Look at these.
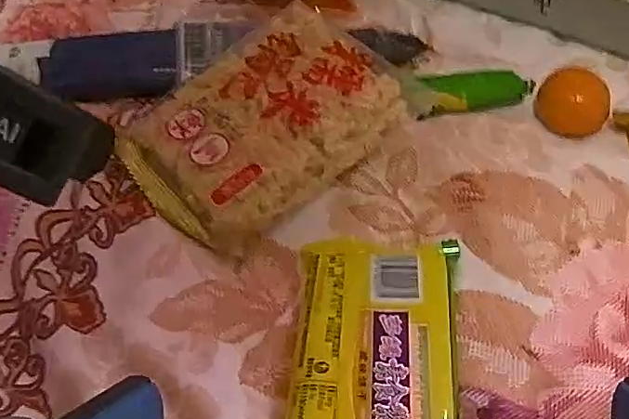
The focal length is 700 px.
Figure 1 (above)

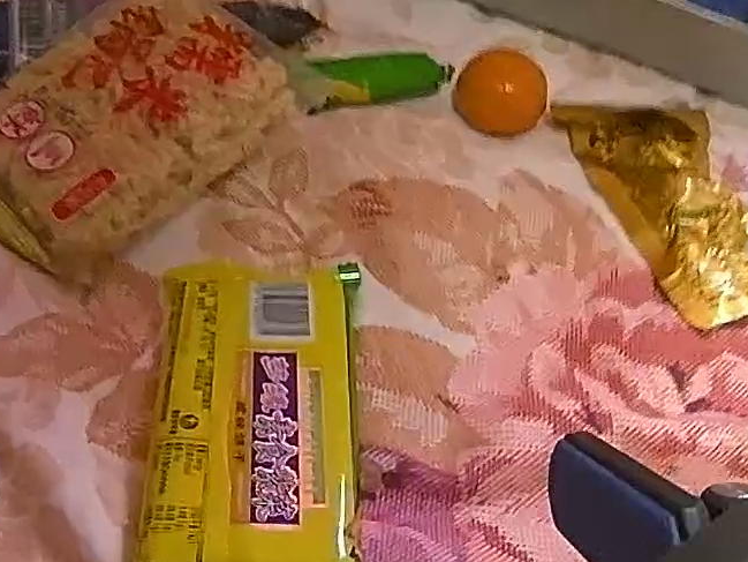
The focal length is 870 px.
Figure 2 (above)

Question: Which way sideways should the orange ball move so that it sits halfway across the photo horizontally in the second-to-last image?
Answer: left

